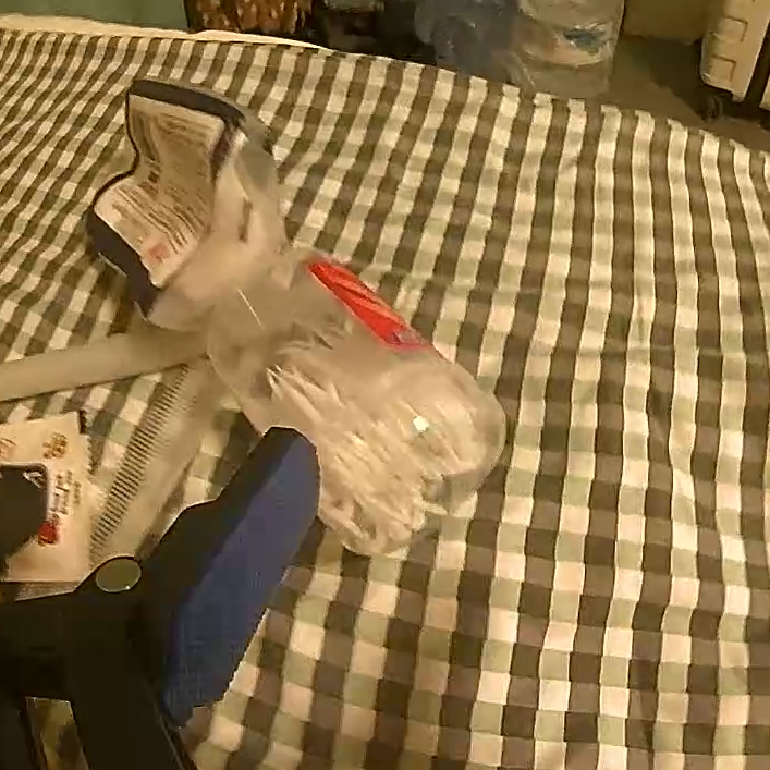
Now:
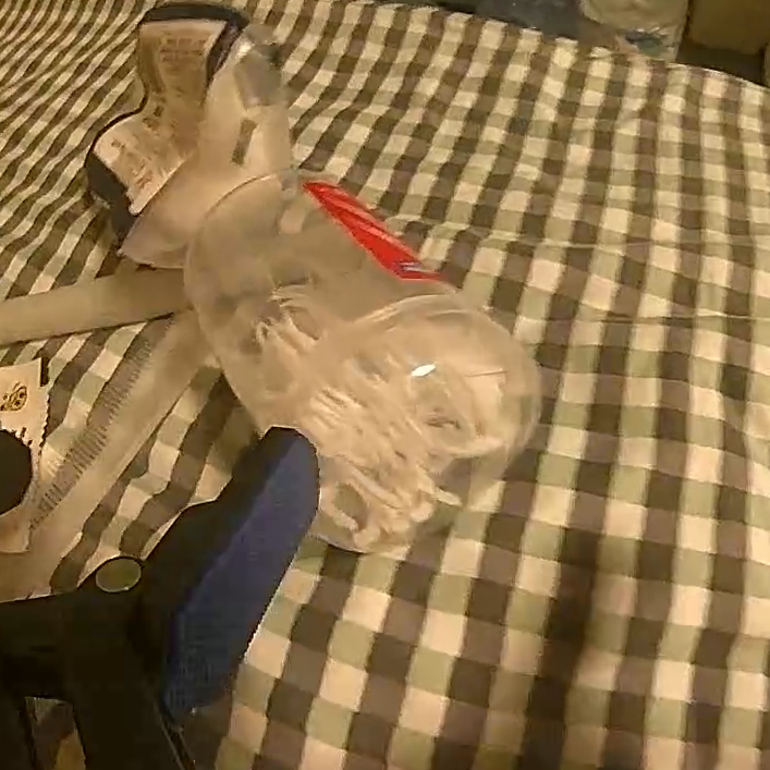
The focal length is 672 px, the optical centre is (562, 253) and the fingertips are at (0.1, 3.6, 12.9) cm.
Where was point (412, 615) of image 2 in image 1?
[415, 601]
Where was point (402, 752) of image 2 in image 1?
[417, 710]
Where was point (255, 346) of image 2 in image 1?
[267, 390]
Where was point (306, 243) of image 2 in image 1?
[303, 306]
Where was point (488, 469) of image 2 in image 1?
[465, 485]
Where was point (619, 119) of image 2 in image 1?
[559, 166]
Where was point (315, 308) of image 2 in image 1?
[319, 363]
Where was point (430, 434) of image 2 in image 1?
[421, 460]
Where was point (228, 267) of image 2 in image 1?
[235, 323]
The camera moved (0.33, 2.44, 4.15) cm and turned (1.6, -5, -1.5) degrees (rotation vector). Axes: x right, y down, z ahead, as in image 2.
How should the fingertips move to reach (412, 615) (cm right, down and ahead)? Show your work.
In image 1: (415, 601)
Lens distortion: too large to triangulate
Depth ≈ 13.2 cm
Right of the camera ≈ -3.4 cm
Down from the camera ≈ 8.1 cm
From the fingertips = (right, down, depth) - fingertips = (-3.4, 8.1, 13.2) - (0.1, 3.6, 12.9) = (-3.5, 4.5, 0.3) cm
Is that point where the fingertips would close? no
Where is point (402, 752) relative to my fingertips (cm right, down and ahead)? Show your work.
In image 1: (417, 710)
Lens distortion: significant, but it mostly cancels in the depth
With the camera's turn undone = (417, 710) rotated by (-1.6, 5, 1.5) degrees = (463, 727)
Shift in x = 463 - 402 = 61 px
Pixels from centre = 463 - 562 = -99 px
Depth = (focal length × move right - pixels from centre × move ahead) / shift = (672 × 0.33 - (-99) × 4.15) / 61 = (221.76 - (-410.85)) / 61 = 632.61 / 61 = 10.4 cm
Right of the camera ≈ -3.2 cm
Down from the camera ≈ 10.0 cm
From the fingertips = (right, down, depth) - fingertips = (-3.2, 10.0, 10.4) - (0.1, 3.6, 12.9) = (-3.3, 6.4, -2.5) cm
Is that point where the fingertips would close? no
